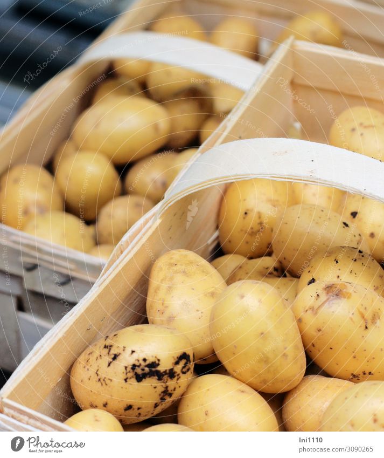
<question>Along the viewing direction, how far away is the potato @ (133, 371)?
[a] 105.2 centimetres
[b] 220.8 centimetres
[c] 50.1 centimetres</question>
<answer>[c]</answer>
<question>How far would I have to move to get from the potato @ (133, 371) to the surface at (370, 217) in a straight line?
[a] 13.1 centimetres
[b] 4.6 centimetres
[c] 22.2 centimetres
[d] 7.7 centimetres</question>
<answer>[c]</answer>
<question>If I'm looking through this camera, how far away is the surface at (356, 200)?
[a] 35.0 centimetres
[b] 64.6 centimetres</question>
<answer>[b]</answer>
